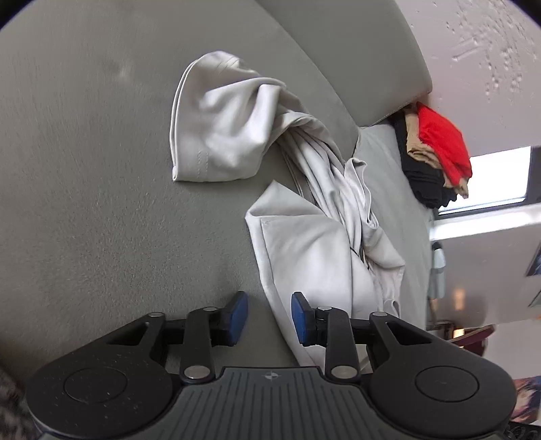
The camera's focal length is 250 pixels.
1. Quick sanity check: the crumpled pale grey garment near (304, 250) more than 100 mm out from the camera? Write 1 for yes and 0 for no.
1
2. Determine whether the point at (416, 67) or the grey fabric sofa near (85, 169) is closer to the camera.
The grey fabric sofa near (85, 169).
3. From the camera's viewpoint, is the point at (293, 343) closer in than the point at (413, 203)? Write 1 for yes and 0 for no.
1
